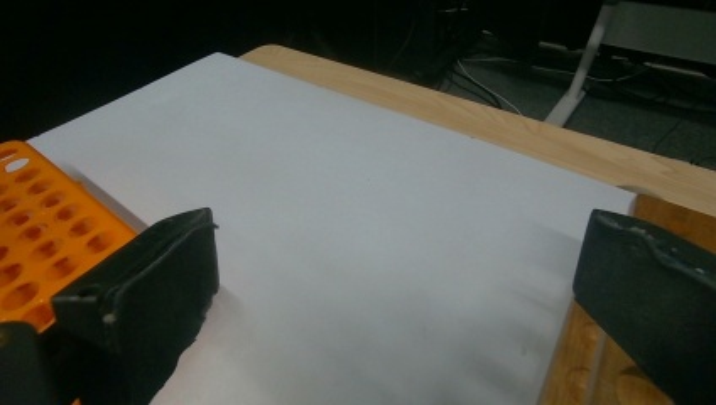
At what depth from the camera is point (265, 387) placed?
0.682 ft

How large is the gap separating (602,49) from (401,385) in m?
2.05

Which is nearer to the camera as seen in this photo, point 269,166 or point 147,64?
point 269,166

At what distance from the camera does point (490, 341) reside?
22.0 centimetres

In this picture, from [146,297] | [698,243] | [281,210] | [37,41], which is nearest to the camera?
[146,297]

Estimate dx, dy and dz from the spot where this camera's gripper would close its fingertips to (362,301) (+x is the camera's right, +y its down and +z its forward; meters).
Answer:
(-0.006, 0.059, 0.131)

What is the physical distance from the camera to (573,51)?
71.78 inches

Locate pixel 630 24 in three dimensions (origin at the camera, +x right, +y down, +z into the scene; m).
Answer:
(0.968, -0.629, 1.290)

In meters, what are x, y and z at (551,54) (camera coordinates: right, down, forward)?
(0.984, -0.747, 1.849)

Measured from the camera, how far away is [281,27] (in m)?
1.48

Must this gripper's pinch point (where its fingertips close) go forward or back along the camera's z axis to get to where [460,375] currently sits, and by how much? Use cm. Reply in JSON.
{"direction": "forward", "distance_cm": 9.5}

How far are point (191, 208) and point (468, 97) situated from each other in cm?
152.1

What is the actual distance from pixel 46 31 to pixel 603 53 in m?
2.09

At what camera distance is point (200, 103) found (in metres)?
0.44

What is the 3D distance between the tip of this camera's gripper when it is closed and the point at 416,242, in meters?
0.17

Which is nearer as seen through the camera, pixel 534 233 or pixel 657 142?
pixel 534 233

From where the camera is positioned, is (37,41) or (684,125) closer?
(37,41)

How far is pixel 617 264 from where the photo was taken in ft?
0.24

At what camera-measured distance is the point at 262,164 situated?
351 millimetres

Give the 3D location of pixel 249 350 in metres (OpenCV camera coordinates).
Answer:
(-0.066, 0.091, 0.224)

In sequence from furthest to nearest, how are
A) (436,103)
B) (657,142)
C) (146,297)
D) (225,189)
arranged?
(657,142), (436,103), (225,189), (146,297)

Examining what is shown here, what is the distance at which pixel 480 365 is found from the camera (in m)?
0.21

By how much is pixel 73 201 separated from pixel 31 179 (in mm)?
53

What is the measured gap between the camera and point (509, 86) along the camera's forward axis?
166.7cm

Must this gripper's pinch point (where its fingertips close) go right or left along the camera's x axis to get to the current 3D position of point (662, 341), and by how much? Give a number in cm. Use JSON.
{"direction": "right", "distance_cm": 4.6}

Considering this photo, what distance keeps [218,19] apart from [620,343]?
1443 millimetres

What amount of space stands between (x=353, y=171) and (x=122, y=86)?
1015 mm
